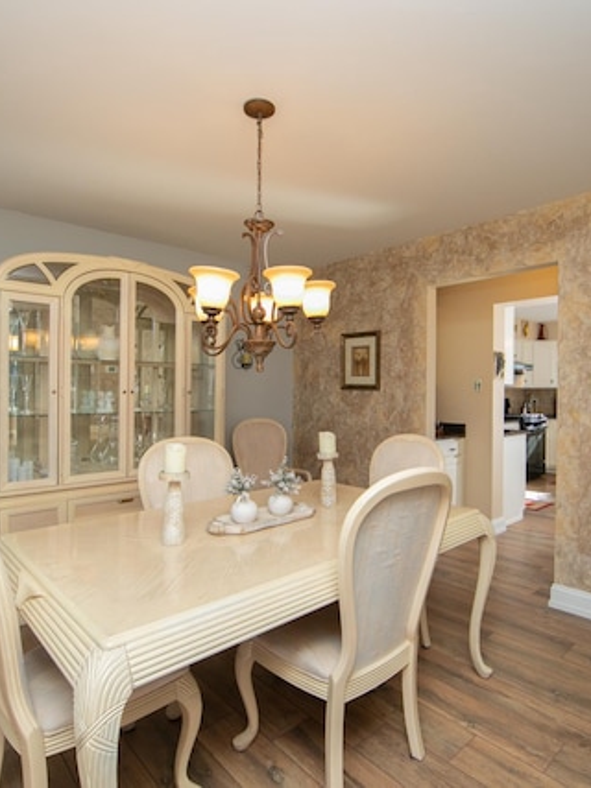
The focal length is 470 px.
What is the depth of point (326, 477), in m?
2.221
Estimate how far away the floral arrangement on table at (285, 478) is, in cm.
200.8
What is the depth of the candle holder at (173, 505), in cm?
164.8
